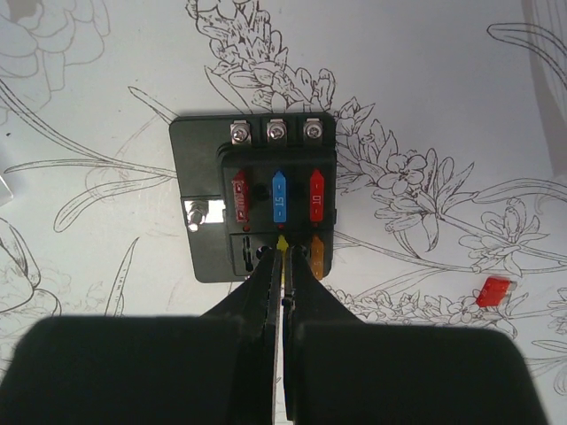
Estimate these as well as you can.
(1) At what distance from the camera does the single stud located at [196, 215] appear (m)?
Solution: Estimated at 0.166 metres.
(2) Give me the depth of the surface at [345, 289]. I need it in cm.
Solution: 19.6 centimetres.
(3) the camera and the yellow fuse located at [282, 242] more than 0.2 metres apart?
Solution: no
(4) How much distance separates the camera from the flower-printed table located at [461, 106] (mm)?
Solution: Close to 151 millimetres.
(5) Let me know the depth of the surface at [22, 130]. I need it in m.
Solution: Maybe 0.148 metres.
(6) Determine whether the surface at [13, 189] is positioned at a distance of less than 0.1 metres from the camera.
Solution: no
